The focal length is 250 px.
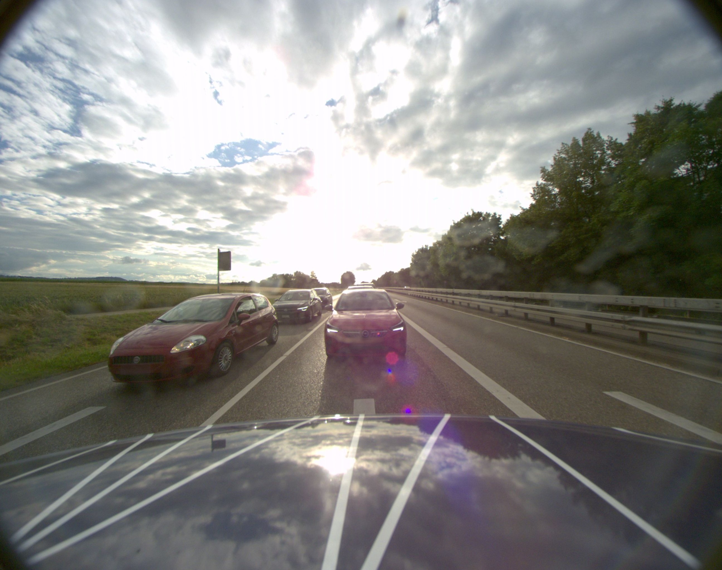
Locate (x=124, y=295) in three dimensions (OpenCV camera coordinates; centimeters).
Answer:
(-1737, 56, 1850)

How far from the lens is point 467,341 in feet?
23.7

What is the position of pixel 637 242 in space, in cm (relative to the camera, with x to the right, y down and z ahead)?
(1592, -262, 1468)

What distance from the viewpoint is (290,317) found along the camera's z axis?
10444mm

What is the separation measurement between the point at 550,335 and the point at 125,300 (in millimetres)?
22666

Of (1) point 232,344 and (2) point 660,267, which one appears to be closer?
(1) point 232,344

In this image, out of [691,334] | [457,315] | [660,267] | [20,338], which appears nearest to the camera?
[691,334]

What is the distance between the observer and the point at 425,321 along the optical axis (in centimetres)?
1124

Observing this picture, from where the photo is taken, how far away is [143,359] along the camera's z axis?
3743mm

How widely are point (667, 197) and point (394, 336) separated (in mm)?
17918

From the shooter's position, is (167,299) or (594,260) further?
(594,260)

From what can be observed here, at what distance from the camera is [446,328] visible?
9.53 meters

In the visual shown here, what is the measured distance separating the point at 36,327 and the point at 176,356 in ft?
29.4

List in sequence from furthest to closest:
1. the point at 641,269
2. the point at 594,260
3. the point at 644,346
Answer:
the point at 594,260, the point at 641,269, the point at 644,346

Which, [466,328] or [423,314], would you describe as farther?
[423,314]

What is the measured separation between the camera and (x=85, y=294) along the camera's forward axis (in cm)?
1720

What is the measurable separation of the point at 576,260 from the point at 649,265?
13.2 ft

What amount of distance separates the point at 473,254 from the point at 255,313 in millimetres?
36825

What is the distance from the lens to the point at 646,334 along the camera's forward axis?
16.8 feet

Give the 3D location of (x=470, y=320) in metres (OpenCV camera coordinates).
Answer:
(4.79, 1.43, 11.23)

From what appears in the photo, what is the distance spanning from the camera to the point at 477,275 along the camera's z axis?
3831cm

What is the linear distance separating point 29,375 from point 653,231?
24.0m

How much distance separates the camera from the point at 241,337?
17.1ft
